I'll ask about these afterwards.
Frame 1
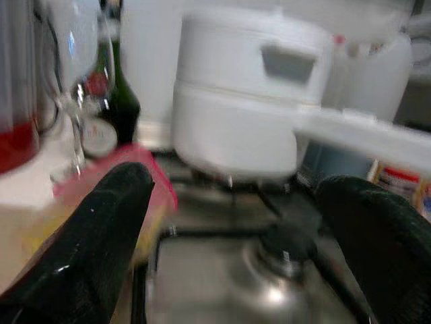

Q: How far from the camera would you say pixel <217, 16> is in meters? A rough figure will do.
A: Pixel <217, 16> appears at a camera distance of 0.28 metres.
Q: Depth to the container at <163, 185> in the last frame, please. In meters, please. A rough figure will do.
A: Along the camera's viewing axis, the container at <163, 185> in the last frame is 0.20 metres out.
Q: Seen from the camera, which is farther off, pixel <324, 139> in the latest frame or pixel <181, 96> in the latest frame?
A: From the camera's viewpoint, the farther of pixel <324, 139> in the latest frame and pixel <181, 96> in the latest frame is pixel <181, 96> in the latest frame.
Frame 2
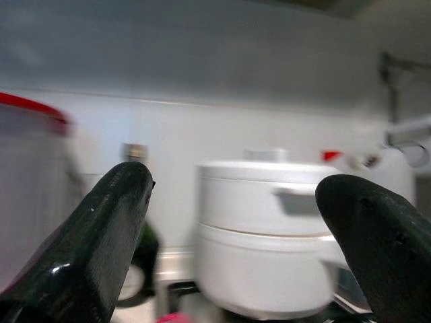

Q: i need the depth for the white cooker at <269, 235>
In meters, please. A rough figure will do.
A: The white cooker at <269, 235> sits 0.29 metres from the camera.
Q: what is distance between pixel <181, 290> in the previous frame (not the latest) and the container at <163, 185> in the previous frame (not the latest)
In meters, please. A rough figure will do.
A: Pixel <181, 290> in the previous frame (not the latest) and the container at <163, 185> in the previous frame (not the latest) are 0.07 metres apart.
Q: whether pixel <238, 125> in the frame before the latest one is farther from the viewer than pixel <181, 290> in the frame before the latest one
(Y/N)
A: Y
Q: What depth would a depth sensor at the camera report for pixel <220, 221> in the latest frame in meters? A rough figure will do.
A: The camera sees pixel <220, 221> in the latest frame at a depth of 0.32 metres.
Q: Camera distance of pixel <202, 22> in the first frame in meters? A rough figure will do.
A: The estimated depth of pixel <202, 22> in the first frame from the camera is 0.29 metres.
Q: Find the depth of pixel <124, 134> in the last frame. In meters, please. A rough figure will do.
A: Pixel <124, 134> in the last frame has a depth from the camera of 0.50 metres.
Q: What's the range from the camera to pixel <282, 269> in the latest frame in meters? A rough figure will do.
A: The picture puts pixel <282, 269> in the latest frame at a depth of 0.28 metres.
